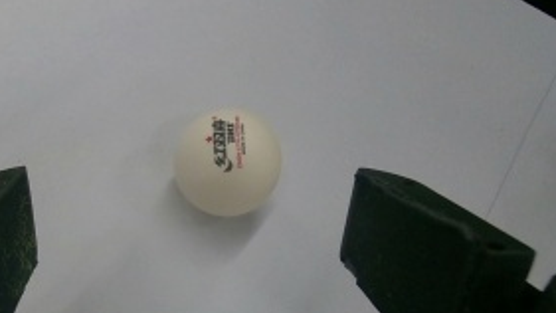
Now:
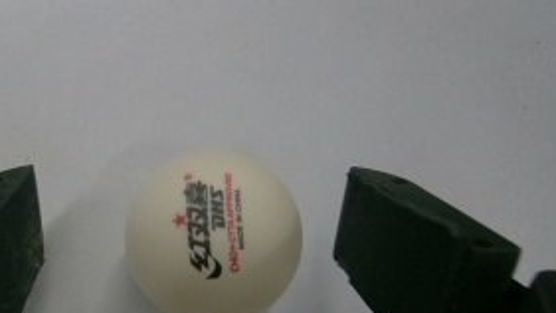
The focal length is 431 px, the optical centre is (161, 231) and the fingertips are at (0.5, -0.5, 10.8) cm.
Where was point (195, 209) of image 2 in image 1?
[218, 133]
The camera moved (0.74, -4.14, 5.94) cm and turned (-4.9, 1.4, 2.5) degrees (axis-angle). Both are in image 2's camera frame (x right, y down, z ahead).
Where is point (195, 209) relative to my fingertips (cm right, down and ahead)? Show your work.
In image 1: (218, 133)
Lens distortion: small
With the camera's turn undone = (218, 133) rotated by (4.9, -1.4, -2.5) degrees = (203, 91)
Parallax in y = 91 − 209 = -118 px
Pixels from centre = 91 − 231 = -140 px
Depth = (focal length × move down − pixels from centre × move ahead) / parallax = (431 × (-4.14) − (-140) × 5.94) / (-118) = (-1784.34 − (-831.6)) / (-118) = -952.74 / (-118) = 8.1 cm
Right of the camera = (x − centre x) × depth / focal length = (195 − 161) × 8.1 / 431 = 0.6 cm
Down from the camera = (y − centre y) × depth / focal length = (209 − 231) × 8.1 / 431 = -0.4 cm
From the fingertips = (right, down, depth) − fingertips = (0.6, -0.4, 8.1) − (0.5, -0.5, 10.8) = (0.1, 0.1, -2.7) cm
If I closed now, would that point be between the fingertips? maybe
